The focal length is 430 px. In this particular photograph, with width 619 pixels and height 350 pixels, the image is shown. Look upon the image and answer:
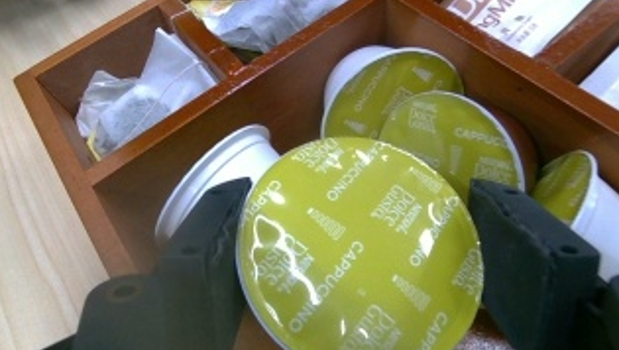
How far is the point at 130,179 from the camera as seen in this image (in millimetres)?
137

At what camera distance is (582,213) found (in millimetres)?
99

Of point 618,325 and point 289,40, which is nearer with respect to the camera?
point 618,325

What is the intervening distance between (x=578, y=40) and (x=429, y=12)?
0.047 meters

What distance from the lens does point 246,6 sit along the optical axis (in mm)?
159

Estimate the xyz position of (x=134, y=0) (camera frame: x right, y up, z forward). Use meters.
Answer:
(-0.108, 0.108, 0.269)

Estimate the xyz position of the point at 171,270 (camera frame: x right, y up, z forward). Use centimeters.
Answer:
(-2.3, -1.6, 7.1)

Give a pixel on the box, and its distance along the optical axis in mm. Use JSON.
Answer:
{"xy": [468, 32], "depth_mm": 137}

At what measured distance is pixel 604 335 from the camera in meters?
0.063

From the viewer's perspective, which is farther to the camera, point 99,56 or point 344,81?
point 99,56

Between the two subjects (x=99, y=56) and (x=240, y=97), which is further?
(x=99, y=56)

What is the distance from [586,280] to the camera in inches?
2.63

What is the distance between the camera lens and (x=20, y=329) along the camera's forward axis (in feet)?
0.542

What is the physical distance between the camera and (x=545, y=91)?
4.74 inches

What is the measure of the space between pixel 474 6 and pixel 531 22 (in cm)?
2.3

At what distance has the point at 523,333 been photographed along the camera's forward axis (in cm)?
7.5

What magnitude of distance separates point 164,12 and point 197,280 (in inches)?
5.31

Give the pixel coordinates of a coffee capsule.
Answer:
(360, 252)

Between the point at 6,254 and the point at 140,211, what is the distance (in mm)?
84
